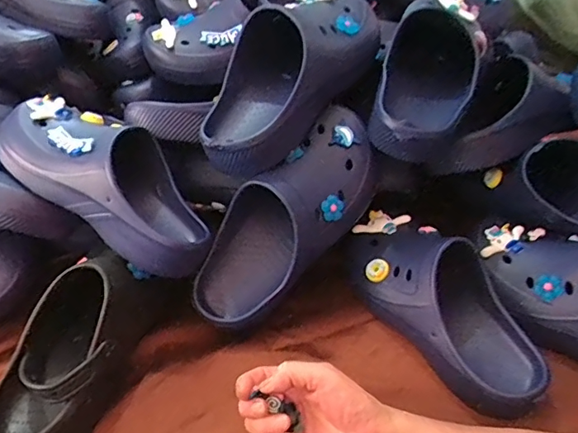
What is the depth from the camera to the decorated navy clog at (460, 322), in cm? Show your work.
Opposite edges: (350, 233), (529, 412)
Physical size across the view ≈ 25.0 cm
Size in the image = √((529 − 350)² + (412 − 233)²) = 253 px
Focal length ≈ 510 px
Depth = focal length × physical size / size in the image = 510 × 25.0 / 253 = 50.4 cm
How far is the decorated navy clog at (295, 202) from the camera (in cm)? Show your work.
Opposite edges: (366, 136), (196, 308)
Physical size across the view ≈ 24.8 cm
Size in the image = √((366 − 196)² + (308 − 136)²) = 242 px
Depth = focal length × physical size / size in the image = 510 × 24.8 / 242 = 52.3 cm
